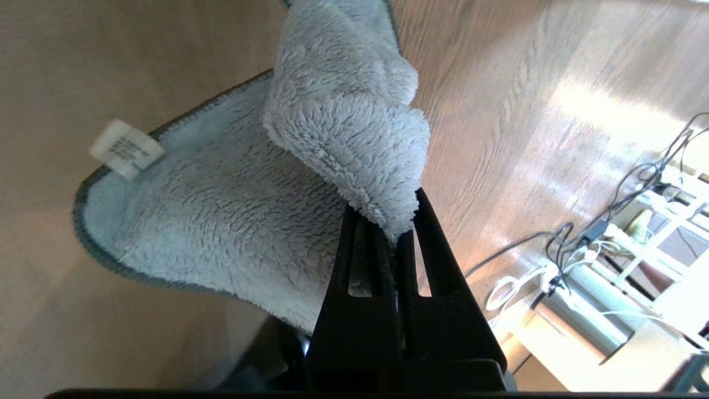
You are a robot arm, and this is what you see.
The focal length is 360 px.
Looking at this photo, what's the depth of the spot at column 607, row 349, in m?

The camera is 1.185m from the spot at column 607, row 349.

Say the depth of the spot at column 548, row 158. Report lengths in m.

That's 0.649m.

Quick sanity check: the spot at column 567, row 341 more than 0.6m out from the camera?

Yes

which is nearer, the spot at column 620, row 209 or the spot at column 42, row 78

The spot at column 42, row 78, I think.

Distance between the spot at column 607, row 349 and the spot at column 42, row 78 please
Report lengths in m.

Close to 1.522m.

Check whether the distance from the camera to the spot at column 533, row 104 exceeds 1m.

No

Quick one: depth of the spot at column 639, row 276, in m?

Roughly 1.226m from the viewpoint.

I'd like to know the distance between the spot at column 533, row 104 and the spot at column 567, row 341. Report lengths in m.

Estimated: 1.135m.

